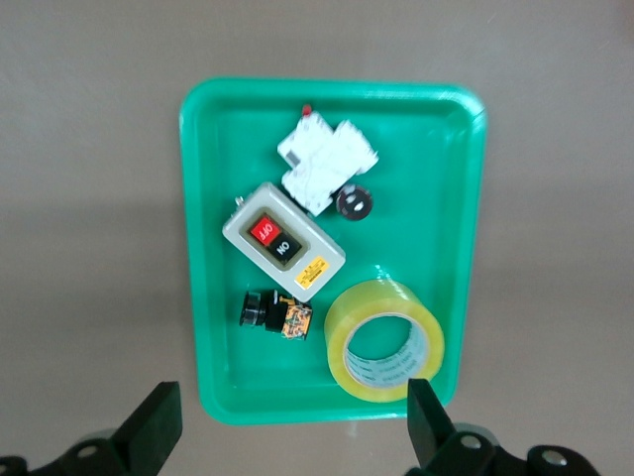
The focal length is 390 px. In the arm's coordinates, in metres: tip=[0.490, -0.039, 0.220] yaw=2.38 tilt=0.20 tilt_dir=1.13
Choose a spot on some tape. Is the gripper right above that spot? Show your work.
Tape: at (374, 381)
Where the gripper would land: (294, 262)
Gap right in the image ≈ 0.074 m
Gap up in the image ≈ -0.133 m
Image right, in the arm's axes = (cos(yaw), sin(yaw)) = (cos(2.38), sin(2.38)) = (-0.724, 0.690)
Image up, in the arm's axes = (-sin(yaw), cos(yaw)) = (-0.690, -0.724)
Move = gap right * image right + gap up * image up = 0.074 * (-0.724, 0.690) + (-0.133) * (-0.690, -0.724) = (0.038, 0.147) m
Target = tip + move = (0.490, -0.039) + (0.038, 0.147) = (0.528, 0.108) m
Distance to move = sqrt(0.038^2 + 0.147^2) = 0.152 m
Lined up (within 0.02 m)? 0.152 >= 0.02, so no
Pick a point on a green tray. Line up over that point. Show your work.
Green tray: at (259, 377)
Where the gripper would land: (294, 262)
Gap right in the image ≈ -0.044 m
Gap up in the image ≈ -0.145 m
Image right, in the arm's axes = (cos(yaw), sin(yaw)) = (cos(2.38), sin(2.38)) = (-0.724, 0.690)
Image up, in the arm's axes = (-sin(yaw), cos(yaw)) = (-0.690, -0.724)
Move = gap right * image right + gap up * image up = -0.044 * (-0.724, 0.690) + (-0.145) * (-0.690, -0.724) = (0.132, 0.075) m
Target = tip + move = (0.490, -0.039) + (0.132, 0.075) = (0.622, 0.036) m
Distance to move = sqrt(0.132^2 + 0.075^2) = 0.152 m
Lined up to begin with (within 0.02 m)? 0.152 >= 0.02, so no
